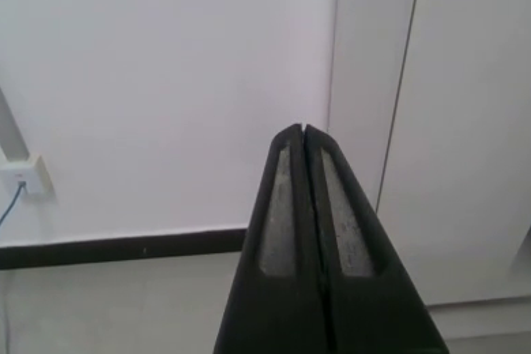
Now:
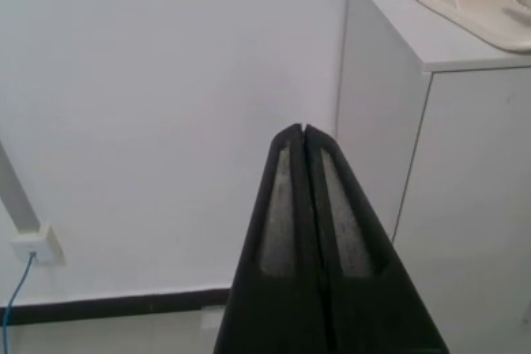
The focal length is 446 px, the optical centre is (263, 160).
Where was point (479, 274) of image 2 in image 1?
[483, 174]
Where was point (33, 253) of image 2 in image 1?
[22, 184]
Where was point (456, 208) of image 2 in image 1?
[458, 85]
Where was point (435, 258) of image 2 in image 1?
[436, 149]
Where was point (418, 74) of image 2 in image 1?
out of view
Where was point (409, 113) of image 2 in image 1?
out of view
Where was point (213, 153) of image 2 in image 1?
[206, 72]
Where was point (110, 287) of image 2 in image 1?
[103, 228]
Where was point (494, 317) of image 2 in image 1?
[500, 234]
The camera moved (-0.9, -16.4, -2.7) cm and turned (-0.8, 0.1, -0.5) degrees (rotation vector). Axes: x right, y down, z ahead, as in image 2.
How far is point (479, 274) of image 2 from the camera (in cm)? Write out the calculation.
In image 1: (483, 174)
Lens distortion: small
Without the rotation = (483, 174) rotated by (0.8, -0.1, 0.5) degrees = (482, 170)
Disparity in y = 170 - 274 = -104 px
Pixels from centre = 170 - 160 = 10 px
Depth = (focal length * move down - pixels from centre * move ahead) / disparity = (446 * (-16.4) - 10 * (-2.7)) / (-104) = (-7314.4 - (-27)) / (-104) = -7287.4 / (-104) = 70.1 cm
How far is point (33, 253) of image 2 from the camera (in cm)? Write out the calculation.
In image 1: (22, 184)
Lens distortion: small
Without the rotation = (22, 184) rotated by (0.8, -0.1, 0.5) degrees = (21, 176)
Disparity in y = 176 - 253 = -77 px
Pixels from centre = 176 - 160 = 16 px
Depth = (focal length * move down - pixels from centre * move ahead) / disparity = (446 * (-16.4) - 16 * (-2.7)) / (-77) = (-7314.4 - (-43.2)) / (-77) = -7271.2 / (-77) = 94.4 cm
